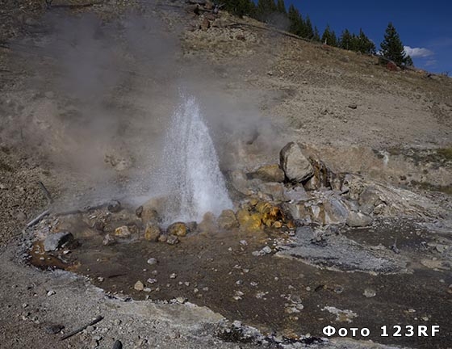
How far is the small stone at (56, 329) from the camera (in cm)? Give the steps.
Edge pixels: (46, 328), (64, 327)
Real size ≈ 17.3 cm
Size in pixels = √((64 - 46)² + (328 - 327)²) = 18 px
Focal length ≈ 400 px
Distance = focal length · real size / size in pixels = 400 · 17.3 / 18 = 384.4 cm
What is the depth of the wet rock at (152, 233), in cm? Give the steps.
Edge pixels: (152, 222), (152, 241)
Real size ≈ 27.8 cm
Size in pixels = 241 - 222 = 19 px
Distance = focal length · real size / size in pixels = 400 · 27.8 / 19 = 585.3 cm
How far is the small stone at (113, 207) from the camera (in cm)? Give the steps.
Edge pixels: (107, 206), (121, 206)
Real size ≈ 23.0 cm
Size in pixels = 121 - 107 = 14 px
Distance = focal length · real size / size in pixels = 400 · 23.0 / 14 = 657.1 cm
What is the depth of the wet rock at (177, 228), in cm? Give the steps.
Edge pixels: (166, 229), (188, 229)
Real size ≈ 32.7 cm
Size in pixels = 188 - 166 = 22 px
Distance = focal length · real size / size in pixels = 400 · 32.7 / 22 = 594.5 cm
